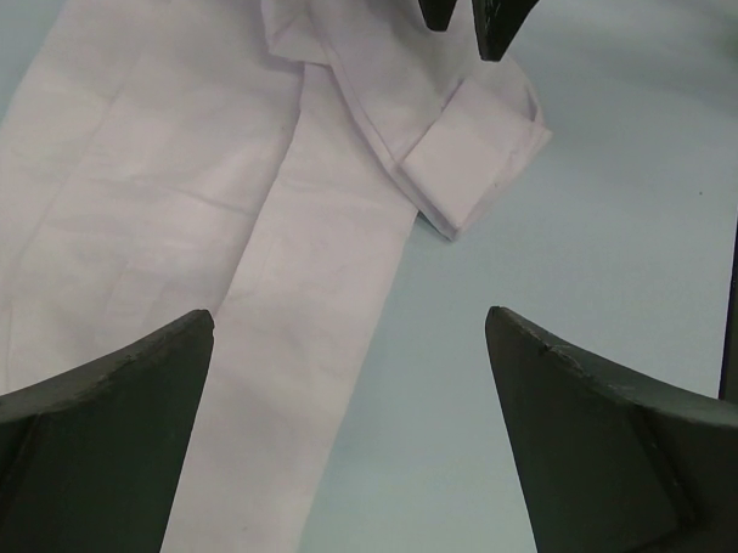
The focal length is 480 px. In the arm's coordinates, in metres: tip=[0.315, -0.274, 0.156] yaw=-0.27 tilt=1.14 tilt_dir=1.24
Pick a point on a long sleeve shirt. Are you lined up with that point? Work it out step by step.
Long sleeve shirt: at (168, 202)
Going straight down, the gripper lands at: (324, 352)
Offset right in the picture ≈ -0.097 m
Offset up in the picture ≈ 0.091 m
Picture right, in the arm's axes = (cos(yaw), sin(yaw)) = (cos(-0.27), sin(-0.27)) = (0.964, -0.267)
Picture up, in the arm's axes = (-sin(yaw), cos(yaw)) = (0.267, 0.964)
Move = offset right × picture right + offset up × picture up = -0.097 × (0.964, -0.267) + 0.091 × (0.267, 0.964) = (-0.069, 0.114) m
New position = tip + move = (0.315, -0.274) + (-0.069, 0.114) = (0.246, -0.160) m
Length of the move = √((-0.069)² + 0.114²) = 0.133 m
Lined up (within 0.02 m)? 0.133 ≥ 0.02, so no
